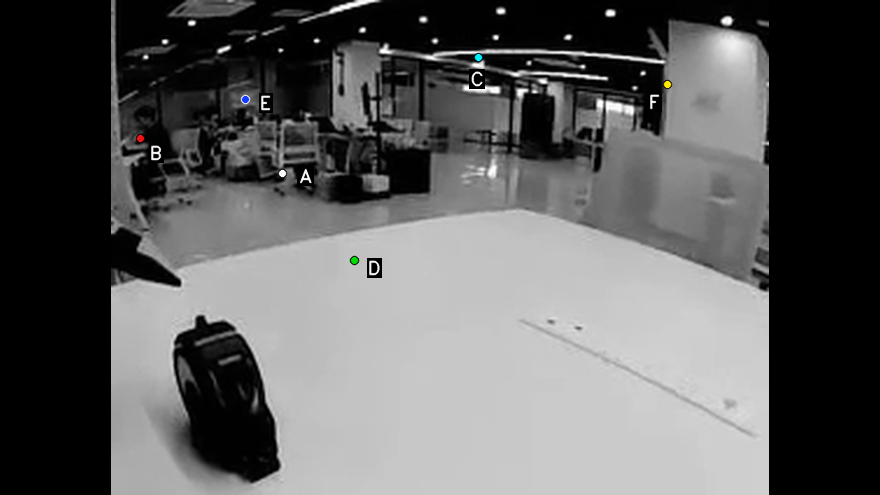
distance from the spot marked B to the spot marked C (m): 4.15
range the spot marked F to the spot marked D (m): 5.93
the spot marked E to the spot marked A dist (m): 1.40
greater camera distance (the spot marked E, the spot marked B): spot marked E
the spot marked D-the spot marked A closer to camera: spot marked D
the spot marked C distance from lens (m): 6.13
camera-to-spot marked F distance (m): 5.43
